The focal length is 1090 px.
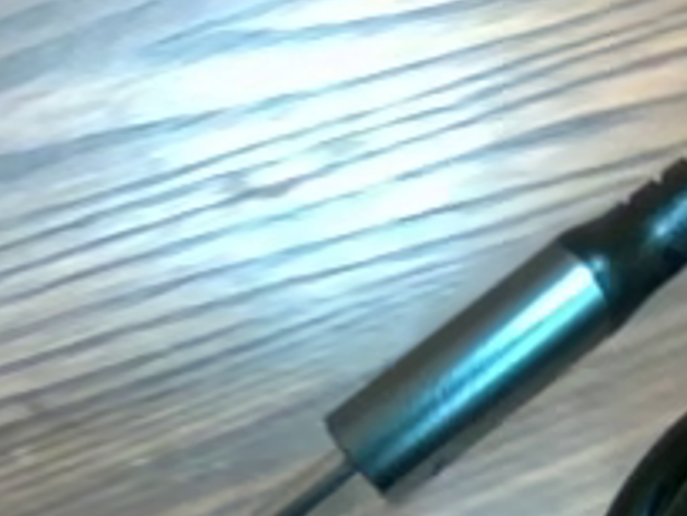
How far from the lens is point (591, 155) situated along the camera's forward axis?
0.761ft

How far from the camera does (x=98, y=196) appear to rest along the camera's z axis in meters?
0.22

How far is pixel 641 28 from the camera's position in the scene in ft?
0.78

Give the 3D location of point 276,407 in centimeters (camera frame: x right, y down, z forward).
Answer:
(-1.2, 2.9, 22.0)

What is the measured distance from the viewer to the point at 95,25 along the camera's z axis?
0.734ft

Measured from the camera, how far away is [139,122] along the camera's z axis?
0.22 meters

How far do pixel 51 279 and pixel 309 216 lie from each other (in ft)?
0.16

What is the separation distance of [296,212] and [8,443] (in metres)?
0.07

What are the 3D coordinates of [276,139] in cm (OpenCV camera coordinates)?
(-1.2, -2.3, 22.5)

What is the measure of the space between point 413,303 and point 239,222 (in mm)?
37

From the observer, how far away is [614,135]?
0.23m

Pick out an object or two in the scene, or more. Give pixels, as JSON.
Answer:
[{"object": "metal plug", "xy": [480, 380]}]

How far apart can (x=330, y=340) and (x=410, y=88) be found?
54mm

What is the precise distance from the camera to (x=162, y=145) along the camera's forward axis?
0.22 metres

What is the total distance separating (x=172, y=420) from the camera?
0.713 ft
